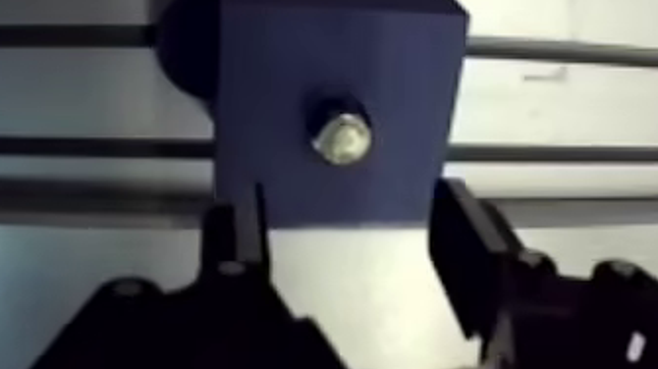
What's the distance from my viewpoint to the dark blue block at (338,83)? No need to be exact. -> 22 cm.
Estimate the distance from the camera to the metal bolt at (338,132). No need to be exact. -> 22 cm.
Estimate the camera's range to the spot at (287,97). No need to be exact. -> 22 cm.
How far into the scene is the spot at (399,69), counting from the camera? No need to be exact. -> 22 cm.
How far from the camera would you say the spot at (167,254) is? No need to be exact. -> 32 cm.
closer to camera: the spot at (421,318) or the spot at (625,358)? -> The spot at (625,358).
